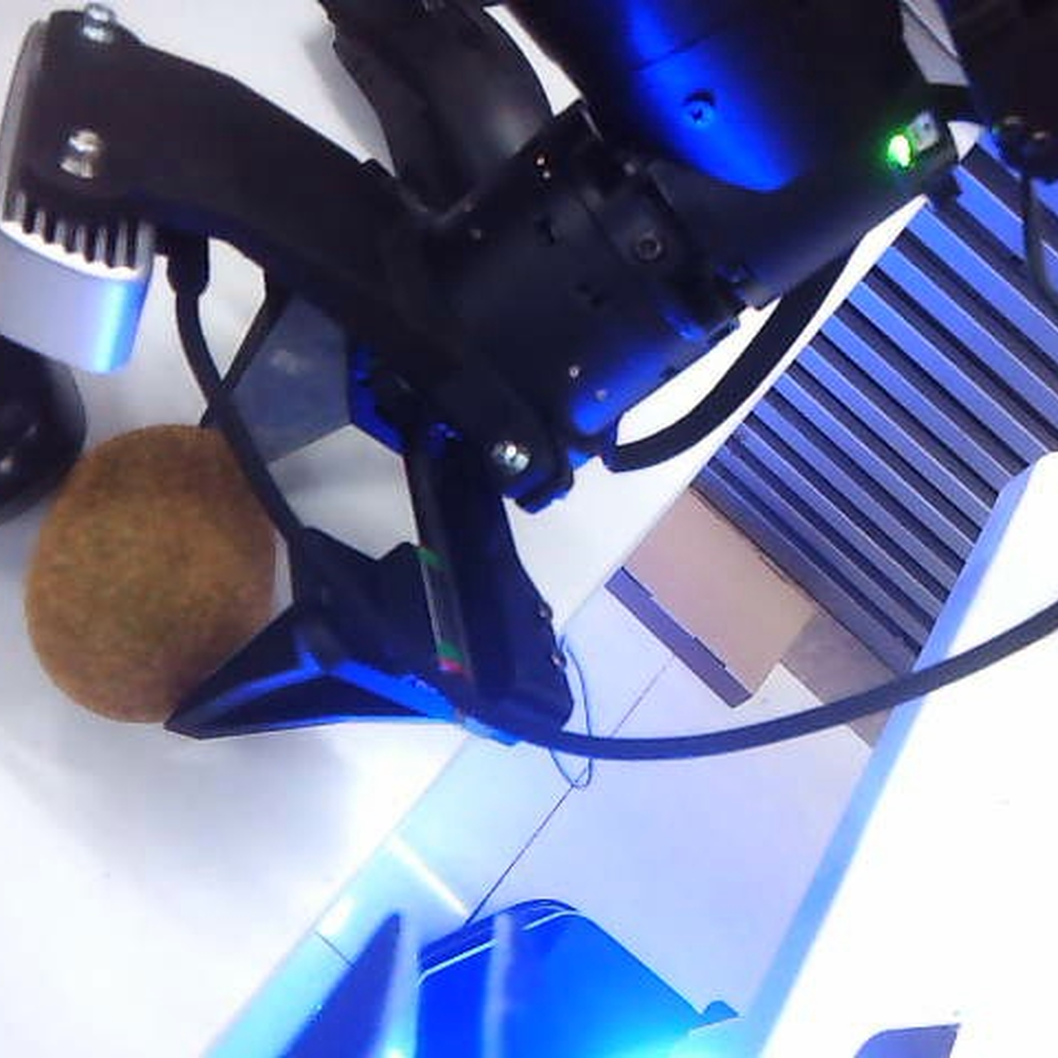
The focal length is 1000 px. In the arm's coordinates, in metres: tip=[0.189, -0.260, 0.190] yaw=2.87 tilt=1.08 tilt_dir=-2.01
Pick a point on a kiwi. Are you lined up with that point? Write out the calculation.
Kiwi: at (146, 576)
Spot straight below the gripper: (284, 1052)
Offset right in the picture: about -0.049 m
Offset up in the picture: about 0.086 m
Picture right, in the arm's axes = (cos(yaw), sin(yaw)) = (cos(2.87), sin(2.87)) = (-0.963, 0.268)
Picture up, in the arm's axes = (-sin(yaw), cos(yaw)) = (-0.268, -0.963)
Move = offset right * picture right + offset up * picture up = -0.049 * (-0.963, 0.268) + 0.086 * (-0.268, -0.963) = (0.024, -0.096) m
Target = tip + move = (0.189, -0.260) + (0.024, -0.096) = (0.213, -0.356) m
Distance to move = sqrt(0.024^2 + (-0.096)^2) = 0.099 m
Lined up (within 0.02 m)? 0.099 >= 0.02, so no
